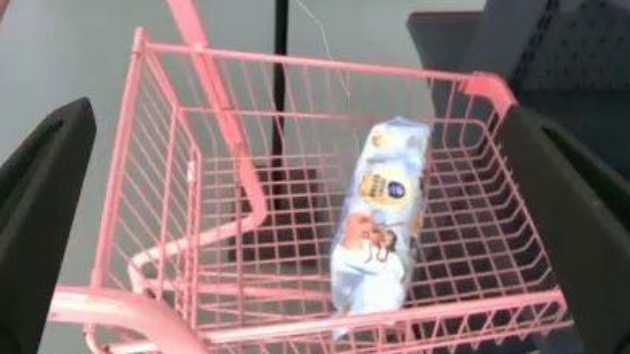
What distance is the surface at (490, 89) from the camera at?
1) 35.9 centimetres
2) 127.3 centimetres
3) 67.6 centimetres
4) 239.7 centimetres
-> 3
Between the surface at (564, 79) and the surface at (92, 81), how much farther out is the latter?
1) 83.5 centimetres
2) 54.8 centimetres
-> 1
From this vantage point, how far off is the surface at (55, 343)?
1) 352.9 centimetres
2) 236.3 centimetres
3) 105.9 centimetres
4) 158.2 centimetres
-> 3
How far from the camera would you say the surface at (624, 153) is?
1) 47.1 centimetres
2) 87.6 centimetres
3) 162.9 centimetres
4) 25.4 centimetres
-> 2
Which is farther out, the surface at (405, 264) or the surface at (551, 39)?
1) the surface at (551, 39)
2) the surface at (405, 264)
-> 1
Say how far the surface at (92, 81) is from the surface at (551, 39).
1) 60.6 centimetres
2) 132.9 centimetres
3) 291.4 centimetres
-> 2
